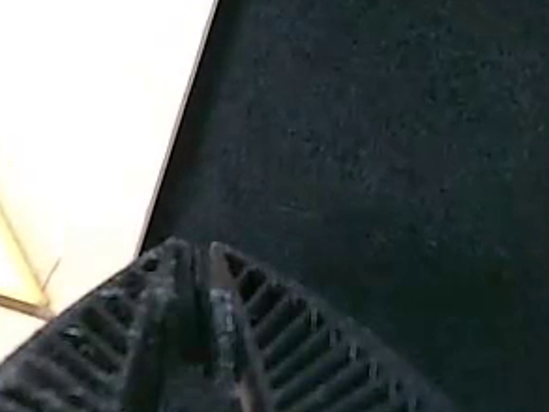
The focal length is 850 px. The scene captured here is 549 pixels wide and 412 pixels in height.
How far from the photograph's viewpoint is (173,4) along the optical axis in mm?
168

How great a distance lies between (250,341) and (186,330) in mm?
21

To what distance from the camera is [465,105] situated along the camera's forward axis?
176mm

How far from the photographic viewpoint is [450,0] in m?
0.178

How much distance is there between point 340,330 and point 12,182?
0.079m

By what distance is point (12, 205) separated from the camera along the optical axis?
0.159m

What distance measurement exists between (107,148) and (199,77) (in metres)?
0.023

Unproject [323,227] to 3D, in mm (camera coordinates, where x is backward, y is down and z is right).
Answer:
(-168, 4, 10)

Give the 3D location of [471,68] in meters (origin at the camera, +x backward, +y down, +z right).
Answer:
(-0.177, -0.029, 0.041)

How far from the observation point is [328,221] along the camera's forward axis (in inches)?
6.63

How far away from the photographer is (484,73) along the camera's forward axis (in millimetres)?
177

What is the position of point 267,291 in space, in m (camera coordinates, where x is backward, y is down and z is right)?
(-0.121, 0.012, -0.001)

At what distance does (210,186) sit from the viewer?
16.7 cm

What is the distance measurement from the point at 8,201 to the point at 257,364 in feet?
0.242

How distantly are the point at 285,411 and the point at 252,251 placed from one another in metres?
0.069

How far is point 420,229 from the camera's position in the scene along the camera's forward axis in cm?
17.1

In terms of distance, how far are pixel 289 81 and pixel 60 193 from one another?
0.165 ft

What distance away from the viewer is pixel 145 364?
10.9cm
